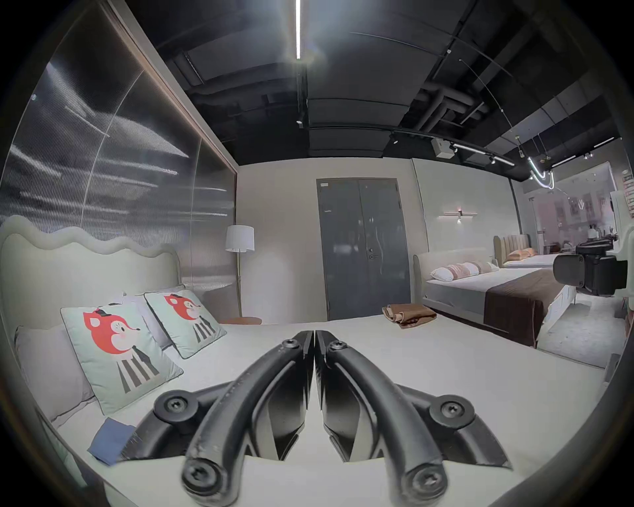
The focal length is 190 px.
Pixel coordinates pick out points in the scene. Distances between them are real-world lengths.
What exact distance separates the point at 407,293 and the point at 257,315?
99.71 inches

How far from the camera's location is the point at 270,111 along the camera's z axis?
273.2 cm

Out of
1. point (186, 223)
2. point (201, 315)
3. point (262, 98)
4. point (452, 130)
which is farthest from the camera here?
point (452, 130)

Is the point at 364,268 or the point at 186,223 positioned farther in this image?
the point at 364,268

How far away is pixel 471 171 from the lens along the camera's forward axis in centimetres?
312.5

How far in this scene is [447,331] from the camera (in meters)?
0.78

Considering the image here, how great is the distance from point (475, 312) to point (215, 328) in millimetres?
2411

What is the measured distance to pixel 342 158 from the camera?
3055 mm

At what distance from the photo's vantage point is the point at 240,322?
1.72 m

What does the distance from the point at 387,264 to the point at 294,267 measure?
1521 millimetres

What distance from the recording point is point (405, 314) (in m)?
1.00

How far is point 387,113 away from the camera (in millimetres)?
1923

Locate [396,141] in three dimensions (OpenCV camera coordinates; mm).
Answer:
(1115, -1586, 2225)

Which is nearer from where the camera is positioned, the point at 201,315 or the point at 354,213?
the point at 201,315

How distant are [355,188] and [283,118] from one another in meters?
1.95

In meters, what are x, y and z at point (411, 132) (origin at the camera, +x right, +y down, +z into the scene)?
(1.435, -1.852, 2.268)

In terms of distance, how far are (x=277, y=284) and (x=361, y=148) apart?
2648 mm

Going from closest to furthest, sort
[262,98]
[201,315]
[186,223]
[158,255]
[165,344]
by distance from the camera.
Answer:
[165,344] < [201,315] < [158,255] < [186,223] < [262,98]

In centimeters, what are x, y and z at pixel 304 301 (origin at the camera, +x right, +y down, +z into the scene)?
(-20.9, 74.9, 285.3)

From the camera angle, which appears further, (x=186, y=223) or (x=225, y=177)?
(x=225, y=177)

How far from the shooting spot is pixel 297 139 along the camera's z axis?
304.2 cm

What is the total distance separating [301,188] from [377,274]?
1890 millimetres

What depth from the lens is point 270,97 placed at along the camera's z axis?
2.37 metres
